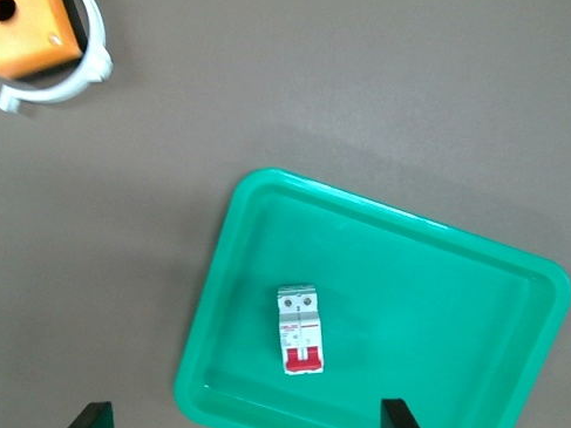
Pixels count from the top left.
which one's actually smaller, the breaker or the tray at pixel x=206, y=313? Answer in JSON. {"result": "breaker"}
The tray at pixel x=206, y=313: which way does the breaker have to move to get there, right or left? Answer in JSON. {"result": "left"}
